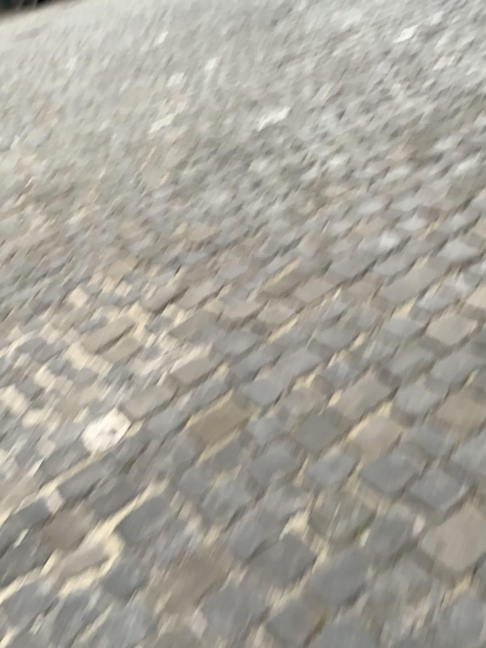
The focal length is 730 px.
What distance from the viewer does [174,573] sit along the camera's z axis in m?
1.72

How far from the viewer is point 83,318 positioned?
9.47 feet

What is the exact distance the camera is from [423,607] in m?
1.50

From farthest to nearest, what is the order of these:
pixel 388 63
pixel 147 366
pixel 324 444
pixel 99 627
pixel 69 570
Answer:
pixel 388 63 → pixel 147 366 → pixel 324 444 → pixel 69 570 → pixel 99 627

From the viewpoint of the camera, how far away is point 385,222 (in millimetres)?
2851

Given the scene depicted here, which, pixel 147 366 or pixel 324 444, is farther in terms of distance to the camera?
pixel 147 366

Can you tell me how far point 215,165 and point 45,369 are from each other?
171cm

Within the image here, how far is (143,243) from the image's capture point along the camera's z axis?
10.8 ft

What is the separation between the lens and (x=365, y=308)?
7.91 feet

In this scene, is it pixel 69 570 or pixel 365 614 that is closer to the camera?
pixel 365 614

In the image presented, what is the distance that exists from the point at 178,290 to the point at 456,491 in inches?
57.2

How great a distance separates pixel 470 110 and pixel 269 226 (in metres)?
1.29

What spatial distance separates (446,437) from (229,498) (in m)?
0.57

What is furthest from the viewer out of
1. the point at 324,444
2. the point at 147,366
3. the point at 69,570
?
the point at 147,366

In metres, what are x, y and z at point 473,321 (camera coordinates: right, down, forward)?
(0.69, -0.01, 2.21)

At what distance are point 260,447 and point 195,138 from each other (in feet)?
9.40

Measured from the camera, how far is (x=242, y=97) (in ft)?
16.3

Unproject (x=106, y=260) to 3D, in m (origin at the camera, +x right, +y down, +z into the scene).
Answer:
(-0.61, -0.29, 3.27)

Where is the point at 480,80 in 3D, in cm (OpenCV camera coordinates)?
(128, -131, 397)

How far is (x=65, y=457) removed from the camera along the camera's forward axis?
2190mm

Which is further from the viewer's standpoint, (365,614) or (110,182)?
(110,182)

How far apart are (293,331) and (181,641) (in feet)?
3.63

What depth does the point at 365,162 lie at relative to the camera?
11.2ft
